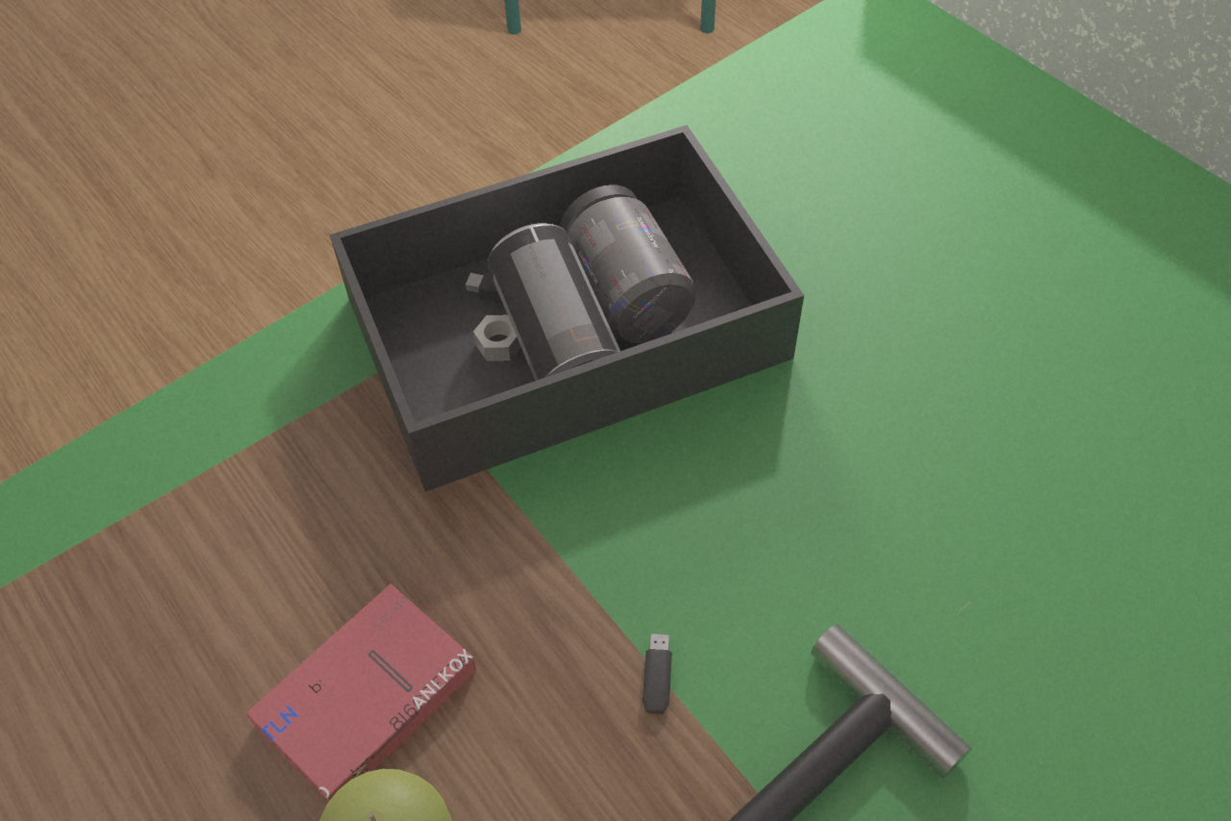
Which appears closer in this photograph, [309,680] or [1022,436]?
[309,680]

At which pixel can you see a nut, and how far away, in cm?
[496, 347], 92.7 cm

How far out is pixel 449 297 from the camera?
0.98 meters

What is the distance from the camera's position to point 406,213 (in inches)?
36.77

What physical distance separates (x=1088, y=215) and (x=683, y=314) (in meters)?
0.37

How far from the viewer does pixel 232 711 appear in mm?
782

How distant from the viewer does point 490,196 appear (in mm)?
951

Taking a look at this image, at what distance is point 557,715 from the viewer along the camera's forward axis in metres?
0.78

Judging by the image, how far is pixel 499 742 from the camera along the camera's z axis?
0.77 m

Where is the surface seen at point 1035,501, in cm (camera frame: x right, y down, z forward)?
(29.9, 6.5, 86.3)

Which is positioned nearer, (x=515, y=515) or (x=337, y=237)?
(x=515, y=515)

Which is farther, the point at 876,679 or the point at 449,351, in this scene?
the point at 449,351

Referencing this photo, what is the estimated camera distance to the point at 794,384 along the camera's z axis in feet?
3.04

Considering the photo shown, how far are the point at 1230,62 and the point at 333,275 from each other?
4.682 feet

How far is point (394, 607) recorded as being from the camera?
0.80 metres

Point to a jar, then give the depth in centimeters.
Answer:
(629,264), 89.9 centimeters

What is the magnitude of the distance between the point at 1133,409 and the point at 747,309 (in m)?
0.30

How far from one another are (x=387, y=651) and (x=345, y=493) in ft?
0.47

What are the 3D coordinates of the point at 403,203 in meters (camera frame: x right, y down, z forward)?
(-0.371, -0.362, 2.122)
